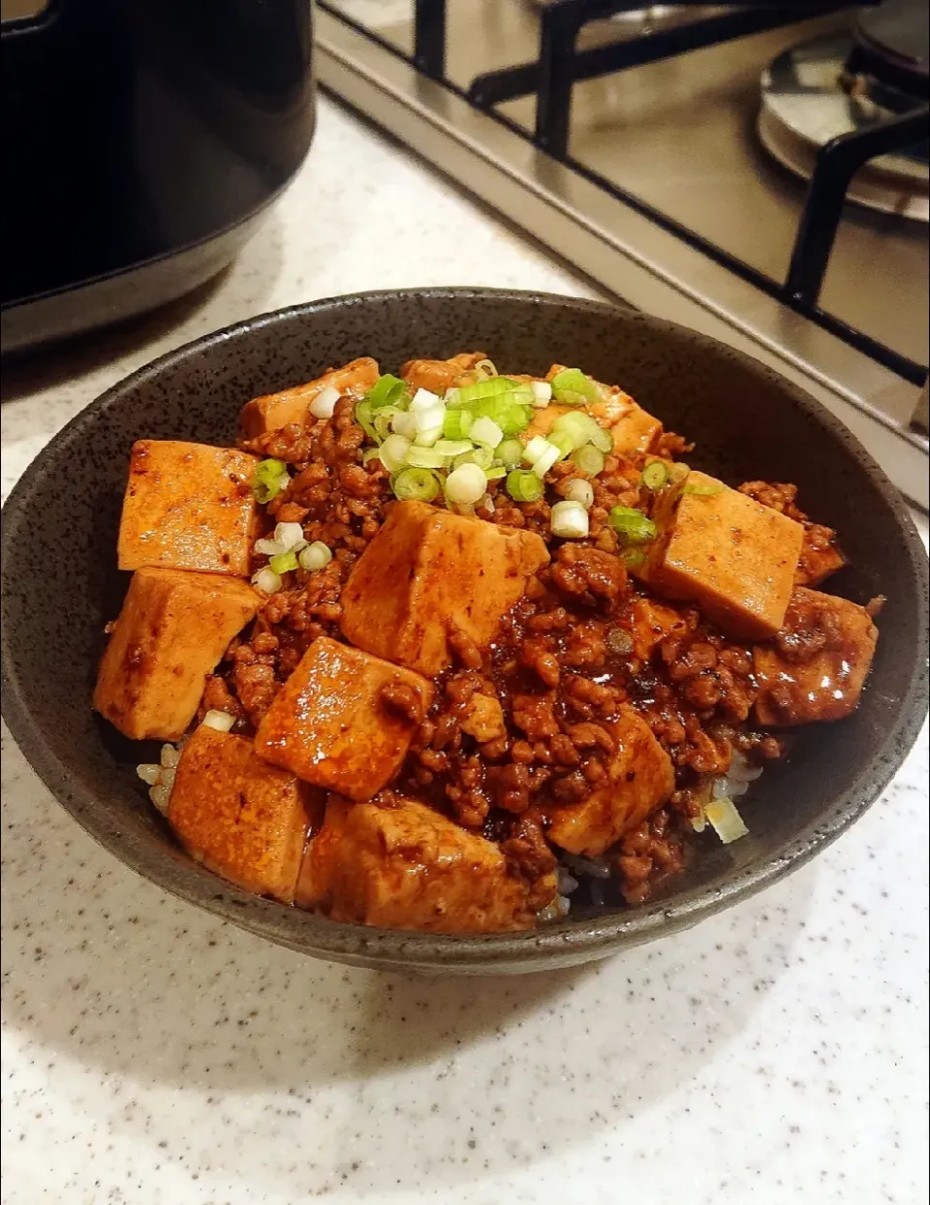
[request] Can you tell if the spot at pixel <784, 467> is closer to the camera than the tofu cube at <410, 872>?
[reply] No
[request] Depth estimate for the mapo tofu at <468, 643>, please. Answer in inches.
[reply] 10.4 inches
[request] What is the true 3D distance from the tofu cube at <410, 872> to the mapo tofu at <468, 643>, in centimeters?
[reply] 4.6 centimeters
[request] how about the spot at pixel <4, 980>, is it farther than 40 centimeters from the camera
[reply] No
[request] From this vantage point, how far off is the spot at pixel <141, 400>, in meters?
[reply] 0.296 meters
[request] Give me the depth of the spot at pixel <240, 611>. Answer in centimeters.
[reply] 27.5 centimeters
